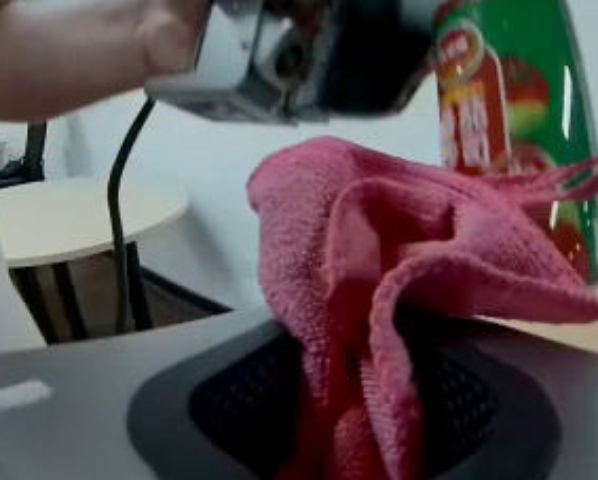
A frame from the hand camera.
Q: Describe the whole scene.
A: A bunched pink cloth hangs in the middle of the view, above a grey surface with a dark textured part. A hand is near a metallic device at the top, and a shiny green container with red printing stands on the right. A pale round table with dark legs is in the background against a light wall.
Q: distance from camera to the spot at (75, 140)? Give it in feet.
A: 6.9 feet
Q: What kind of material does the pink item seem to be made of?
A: Soft, terry-like fabric
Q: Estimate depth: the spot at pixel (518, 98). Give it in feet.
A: 0.3 feet
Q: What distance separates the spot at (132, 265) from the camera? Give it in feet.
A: 4.4 feet
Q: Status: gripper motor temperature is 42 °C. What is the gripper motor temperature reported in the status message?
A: The gripper motor temperature is 42 °C.
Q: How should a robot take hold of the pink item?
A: Pinch a thick fold firmly and lift it slowly so that it doesn't slip or snag.
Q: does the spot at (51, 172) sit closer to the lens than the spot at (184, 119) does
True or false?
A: false
